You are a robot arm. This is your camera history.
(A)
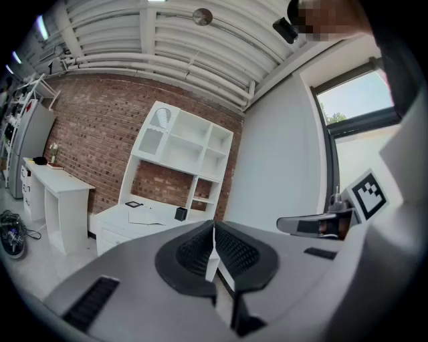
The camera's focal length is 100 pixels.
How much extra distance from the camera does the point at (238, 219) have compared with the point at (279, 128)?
About 7 in further away.
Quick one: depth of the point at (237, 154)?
I'd say 64 in.
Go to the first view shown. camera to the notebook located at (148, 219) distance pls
About 30 in.
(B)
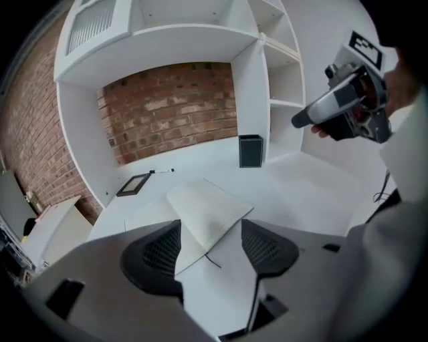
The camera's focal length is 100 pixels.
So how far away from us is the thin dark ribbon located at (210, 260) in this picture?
Roughly 6 in.
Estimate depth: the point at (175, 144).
The depth is 22 in.
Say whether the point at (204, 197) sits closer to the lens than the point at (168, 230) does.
No
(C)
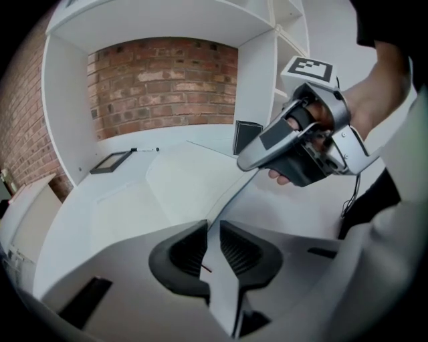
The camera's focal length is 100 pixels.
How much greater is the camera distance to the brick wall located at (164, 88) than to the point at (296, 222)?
9 in, approximately.
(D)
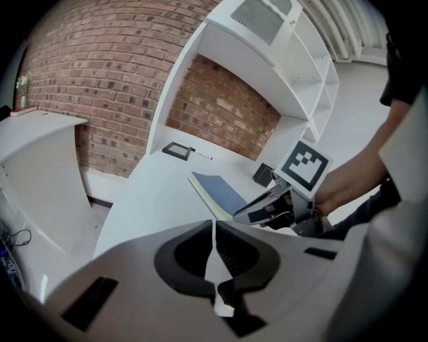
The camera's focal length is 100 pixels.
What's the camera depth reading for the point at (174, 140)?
Depth: 21 in.
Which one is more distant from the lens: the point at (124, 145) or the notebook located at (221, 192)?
The point at (124, 145), by depth.
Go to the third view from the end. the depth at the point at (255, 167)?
Close to 16 in.
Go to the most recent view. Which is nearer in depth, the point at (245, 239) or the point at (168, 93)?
Looks like the point at (245, 239).
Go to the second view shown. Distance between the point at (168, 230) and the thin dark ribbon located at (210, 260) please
About 5 in, straight-line.
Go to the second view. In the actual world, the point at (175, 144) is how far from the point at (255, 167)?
Estimated: 18 in.
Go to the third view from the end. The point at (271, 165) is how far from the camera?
Estimated at 16 in.
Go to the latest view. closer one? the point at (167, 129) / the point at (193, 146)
the point at (167, 129)
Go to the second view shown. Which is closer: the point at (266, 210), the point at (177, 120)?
The point at (266, 210) is nearer the lens.
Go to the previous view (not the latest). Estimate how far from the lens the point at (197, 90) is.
Roughly 17 in.
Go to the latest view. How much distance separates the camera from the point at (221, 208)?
Its depth is about 11 in.
